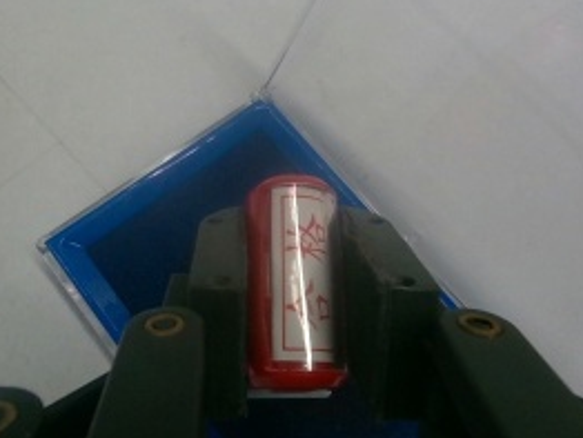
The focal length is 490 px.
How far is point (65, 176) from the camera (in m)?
0.16
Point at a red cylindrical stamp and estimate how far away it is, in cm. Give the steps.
Location: (292, 201)
Opposite edges: (293, 176), (297, 389)
Span in pixels = √((297 − 293)² + (389 − 176)²) = 213 px
True span ≈ 4.5 cm
Depth = focal length × true span ÷ span in pixels = 490 × 4.5 ÷ 213 = 10.4 cm
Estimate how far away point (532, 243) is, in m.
0.17
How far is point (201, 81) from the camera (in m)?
0.18
